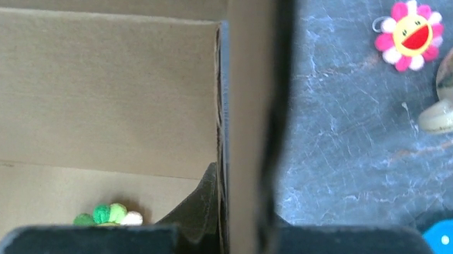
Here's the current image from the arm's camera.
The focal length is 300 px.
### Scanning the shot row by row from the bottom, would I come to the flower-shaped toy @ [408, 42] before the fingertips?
No.

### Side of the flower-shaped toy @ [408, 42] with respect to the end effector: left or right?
Right, as far as I can tell.

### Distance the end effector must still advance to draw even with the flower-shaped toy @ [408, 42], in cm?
I'd say 17.1 cm.

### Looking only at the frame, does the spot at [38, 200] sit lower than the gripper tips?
Yes.

